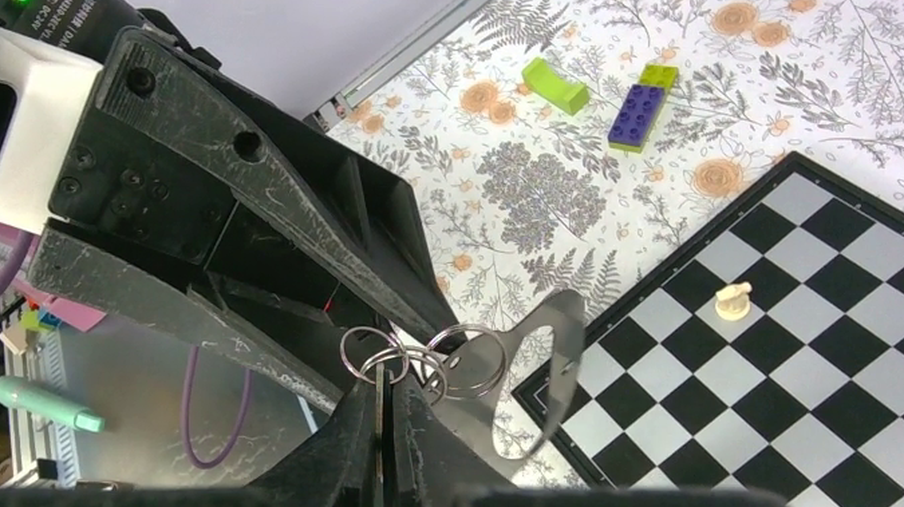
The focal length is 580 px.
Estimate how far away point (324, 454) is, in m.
0.090
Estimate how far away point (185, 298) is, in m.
0.173
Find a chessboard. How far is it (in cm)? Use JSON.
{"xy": [786, 403], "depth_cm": 42.3}
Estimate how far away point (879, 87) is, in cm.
48.9
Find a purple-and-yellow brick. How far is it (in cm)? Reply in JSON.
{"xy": [632, 123], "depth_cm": 56.1}
